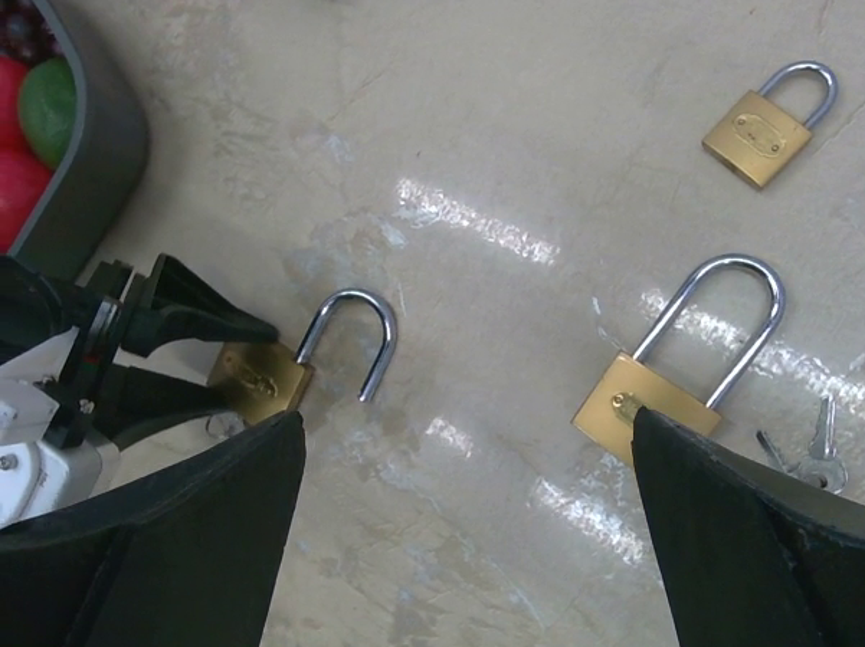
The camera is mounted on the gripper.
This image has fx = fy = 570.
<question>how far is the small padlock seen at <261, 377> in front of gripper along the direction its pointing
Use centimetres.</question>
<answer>Something like 13.6 cm.</answer>
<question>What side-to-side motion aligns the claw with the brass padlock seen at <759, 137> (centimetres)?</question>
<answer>Close to 13.4 cm to the right.</answer>
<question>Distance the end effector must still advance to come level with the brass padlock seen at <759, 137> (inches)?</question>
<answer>6.3 in ahead.</answer>
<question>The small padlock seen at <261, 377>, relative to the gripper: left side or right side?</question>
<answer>left</answer>
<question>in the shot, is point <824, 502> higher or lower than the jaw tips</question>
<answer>Point <824, 502> is lower in the shot.</answer>
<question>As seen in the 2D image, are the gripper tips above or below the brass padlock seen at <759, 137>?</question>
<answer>The gripper tips appear below the brass padlock seen at <759, 137> in the 2D image.</answer>
